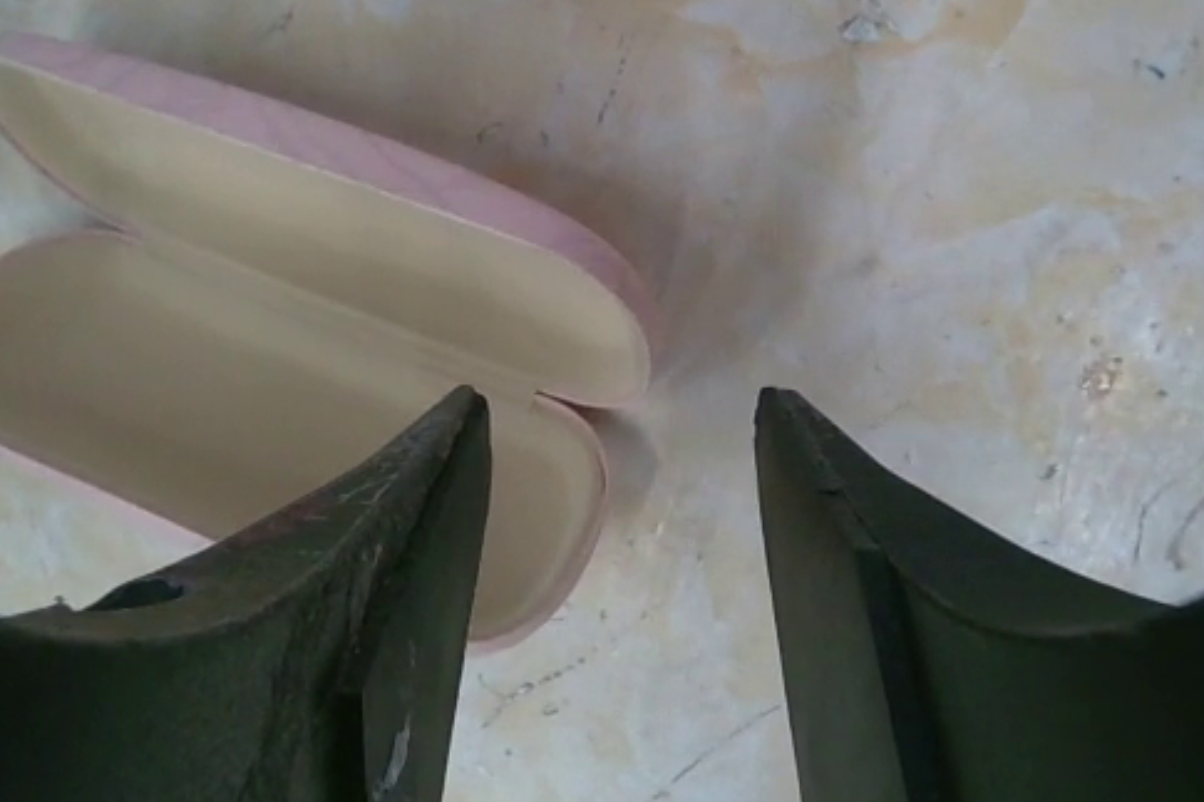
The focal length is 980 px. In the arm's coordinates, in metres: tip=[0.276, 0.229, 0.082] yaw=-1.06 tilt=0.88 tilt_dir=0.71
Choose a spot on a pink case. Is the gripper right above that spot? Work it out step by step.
Pink case: at (296, 279)
Going straight down, the gripper lands at: (704, 360)
Offset right in the image ≈ -0.100 m
Offset up in the image ≈ 0.017 m
Image right, in the arm's axes = (cos(yaw), sin(yaw)) = (cos(-1.06), sin(-1.06)) = (0.489, -0.872)
Image up, in the arm's axes = (-sin(yaw), cos(yaw)) = (0.872, 0.489)
Move = offset right × image right + offset up × image up = -0.100 × (0.489, -0.872) + 0.017 × (0.872, 0.489) = (-0.034, 0.096) m
Goal = tip + move = (0.276, 0.229) + (-0.034, 0.096) = (0.242, 0.325) m
Distance to move = √((-0.034)² + 0.096²) = 0.102 m
Lined up (within 0.02 m)? 0.102 ≥ 0.02, so no
